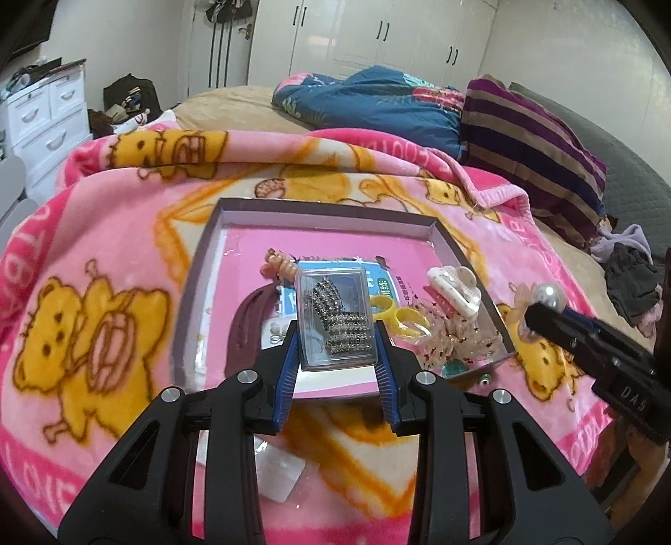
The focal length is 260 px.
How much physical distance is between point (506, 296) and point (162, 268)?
0.453 meters

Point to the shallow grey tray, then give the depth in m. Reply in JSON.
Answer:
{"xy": [197, 268], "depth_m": 0.215}

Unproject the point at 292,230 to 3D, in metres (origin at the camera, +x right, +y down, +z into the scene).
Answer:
(-0.055, -0.047, 0.323)

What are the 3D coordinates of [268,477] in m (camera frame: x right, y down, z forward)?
(-0.045, 0.140, 0.125)

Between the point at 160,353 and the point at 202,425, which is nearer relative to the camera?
the point at 202,425

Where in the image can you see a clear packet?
(279, 472)

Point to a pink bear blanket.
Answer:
[97,235]

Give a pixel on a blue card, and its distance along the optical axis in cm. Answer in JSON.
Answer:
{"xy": [378, 281], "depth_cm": 28.6}

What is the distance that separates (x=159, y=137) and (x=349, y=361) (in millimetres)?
427

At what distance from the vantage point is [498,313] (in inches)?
9.56

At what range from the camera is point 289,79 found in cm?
80.5

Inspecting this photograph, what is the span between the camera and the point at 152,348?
0.586ft

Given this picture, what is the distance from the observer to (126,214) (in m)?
0.271

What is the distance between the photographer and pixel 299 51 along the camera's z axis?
177.3 cm

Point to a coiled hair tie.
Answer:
(279, 268)

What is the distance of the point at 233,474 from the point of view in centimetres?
4.2

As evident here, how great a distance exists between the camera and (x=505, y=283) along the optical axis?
1.121 feet

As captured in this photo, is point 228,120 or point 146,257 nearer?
point 146,257

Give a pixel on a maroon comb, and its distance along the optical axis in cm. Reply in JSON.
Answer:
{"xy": [248, 323], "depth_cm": 19.7}

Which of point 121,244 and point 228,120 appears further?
point 228,120

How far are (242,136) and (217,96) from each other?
91.3cm

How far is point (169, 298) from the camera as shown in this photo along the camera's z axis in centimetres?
21.6

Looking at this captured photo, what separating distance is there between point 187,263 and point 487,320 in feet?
1.117
